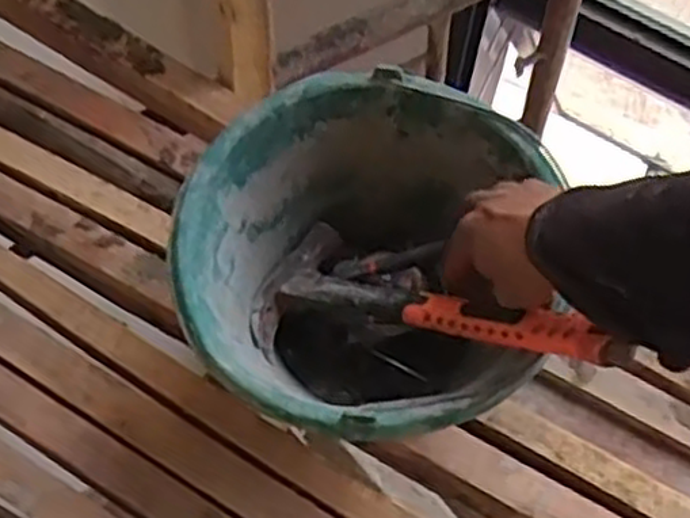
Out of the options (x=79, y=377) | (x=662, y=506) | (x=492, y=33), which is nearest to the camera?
(x=662, y=506)

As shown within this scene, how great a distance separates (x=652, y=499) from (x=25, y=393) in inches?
20.89

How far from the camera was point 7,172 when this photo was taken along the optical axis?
87.0 cm

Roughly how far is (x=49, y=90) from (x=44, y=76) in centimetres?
1.5

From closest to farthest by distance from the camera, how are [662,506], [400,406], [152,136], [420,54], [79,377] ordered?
[400,406], [662,506], [79,377], [152,136], [420,54]

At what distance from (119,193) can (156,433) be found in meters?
0.229

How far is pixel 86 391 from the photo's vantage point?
31.12 inches

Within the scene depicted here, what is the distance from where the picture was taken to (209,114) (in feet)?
2.943

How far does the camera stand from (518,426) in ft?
2.452

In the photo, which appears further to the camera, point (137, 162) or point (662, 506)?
point (137, 162)

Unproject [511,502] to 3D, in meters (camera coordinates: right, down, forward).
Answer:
(0.134, 0.196, 0.727)

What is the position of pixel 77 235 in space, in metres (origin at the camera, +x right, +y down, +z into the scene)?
(-0.244, -0.022, 0.840)

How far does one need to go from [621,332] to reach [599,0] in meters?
0.906

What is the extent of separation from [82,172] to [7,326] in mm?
160

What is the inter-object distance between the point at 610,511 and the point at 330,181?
353mm

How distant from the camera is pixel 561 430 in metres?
0.750

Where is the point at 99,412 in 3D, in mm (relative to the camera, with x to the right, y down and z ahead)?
(-210, 132, 787)

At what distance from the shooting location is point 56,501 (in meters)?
0.738

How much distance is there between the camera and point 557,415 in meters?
0.759

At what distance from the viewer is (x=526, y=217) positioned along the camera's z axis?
55.4cm

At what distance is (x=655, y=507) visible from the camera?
715 millimetres

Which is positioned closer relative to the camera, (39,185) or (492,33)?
(39,185)

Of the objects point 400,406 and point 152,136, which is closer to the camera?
point 400,406
